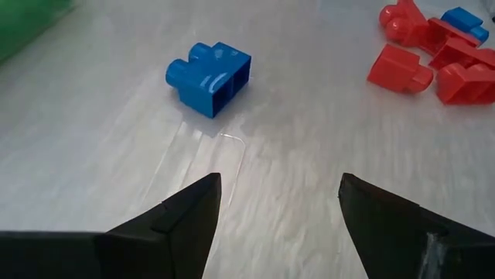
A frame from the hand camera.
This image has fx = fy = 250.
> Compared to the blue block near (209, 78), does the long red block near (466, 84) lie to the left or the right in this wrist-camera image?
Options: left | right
right
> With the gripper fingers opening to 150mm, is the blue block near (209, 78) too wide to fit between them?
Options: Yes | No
No
